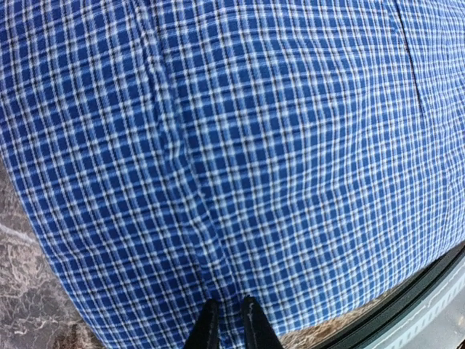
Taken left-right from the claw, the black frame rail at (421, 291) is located 6.6 inches to the right.
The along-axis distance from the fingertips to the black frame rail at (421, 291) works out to 1.5 inches.
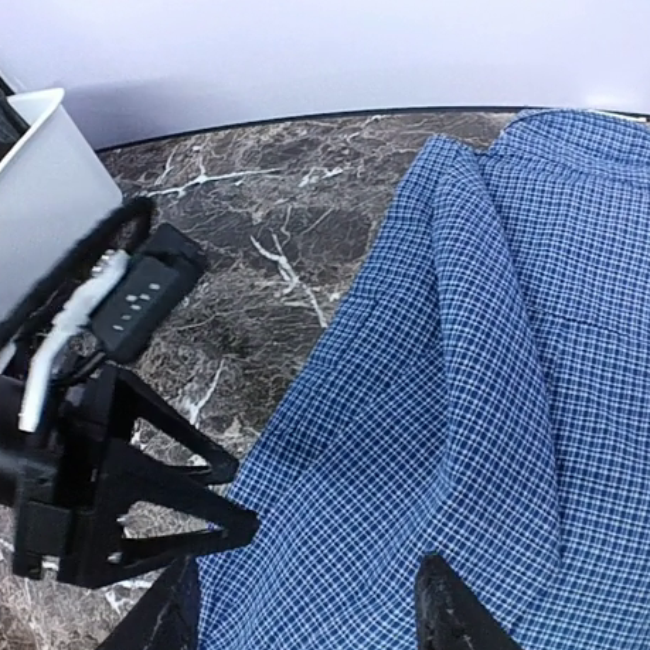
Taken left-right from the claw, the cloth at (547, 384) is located 5.9 inches to the right.
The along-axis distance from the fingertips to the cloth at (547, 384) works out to 6.8 inches.
